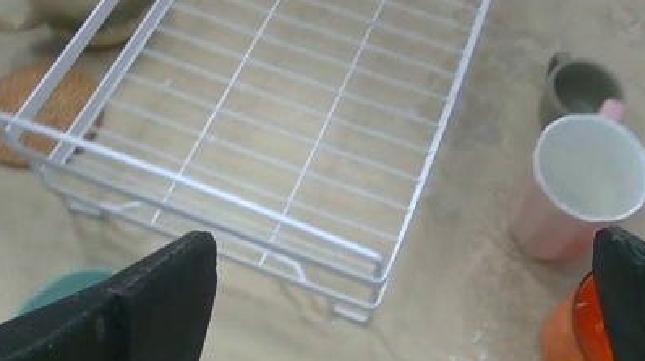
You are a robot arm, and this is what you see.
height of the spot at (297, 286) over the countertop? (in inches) 0.0
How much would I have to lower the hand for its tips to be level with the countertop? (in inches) 13.3
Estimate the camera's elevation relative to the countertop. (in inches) 18.8
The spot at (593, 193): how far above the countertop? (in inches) 2.3
